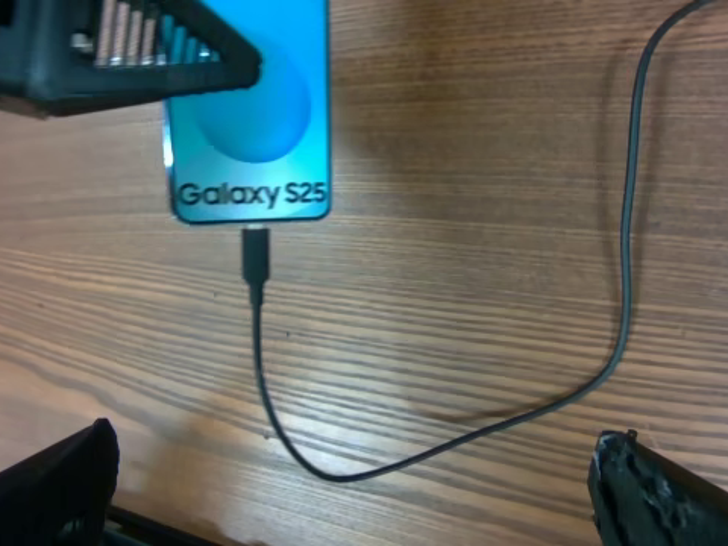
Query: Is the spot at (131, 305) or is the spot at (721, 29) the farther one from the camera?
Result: spot at (131, 305)
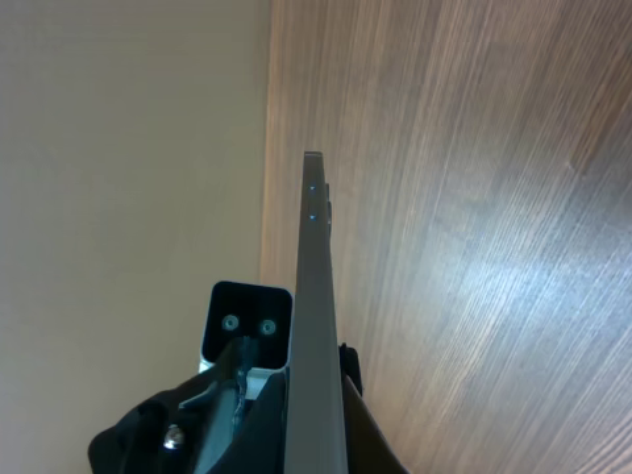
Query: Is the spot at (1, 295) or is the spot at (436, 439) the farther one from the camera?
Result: spot at (436, 439)
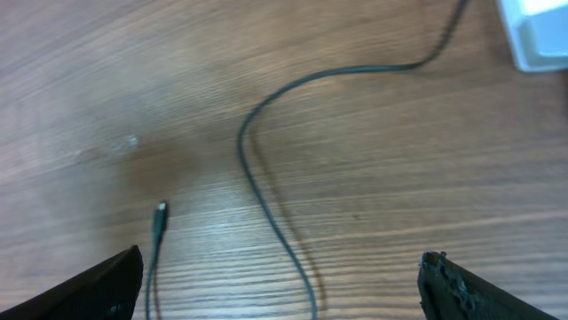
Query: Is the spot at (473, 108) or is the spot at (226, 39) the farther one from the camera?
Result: spot at (226, 39)
